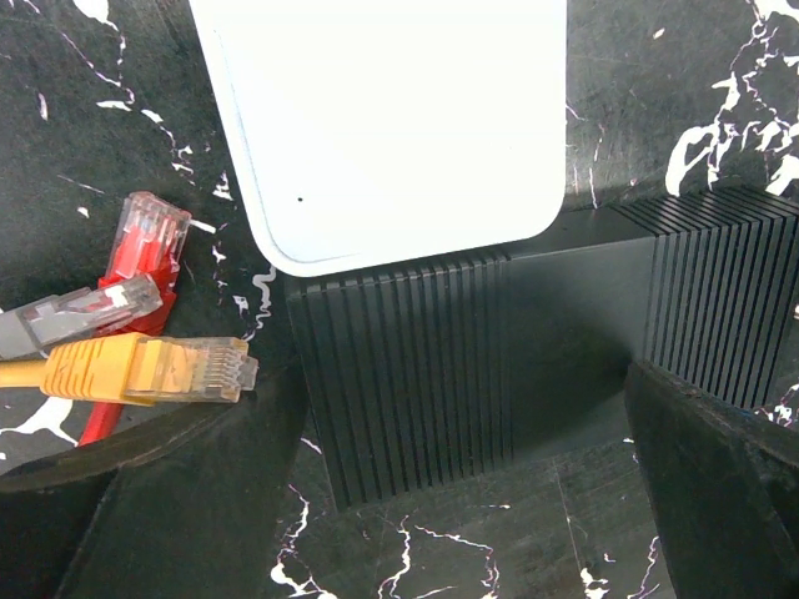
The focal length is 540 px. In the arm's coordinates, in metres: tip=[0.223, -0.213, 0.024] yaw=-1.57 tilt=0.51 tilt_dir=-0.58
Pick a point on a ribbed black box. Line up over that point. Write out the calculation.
Ribbed black box: pixel (470, 348)
Spot straight below the gripper: (464, 368)
Error right in the image ≈ -0.001 m
Error up in the image ≈ 0.014 m
Image right, in the arm's axes = (cos(yaw), sin(yaw)) = (cos(-1.57), sin(-1.57)) = (0.001, -1.000)
Image up, in the arm's axes = (-sin(yaw), cos(yaw)) = (1.000, 0.001)
Move = error right × image right + error up × image up = -0.001 × (0.001, -1.000) + 0.014 × (1.000, 0.001) = (0.014, 0.001) m
Goal = tip + move = (0.223, -0.213) + (0.014, 0.001) = (0.237, -0.212) m
Length of the move = √(0.014² + 0.001²) = 0.014 m
Already lined up (within 0.02 m)? 0.014 < 0.02, so yes
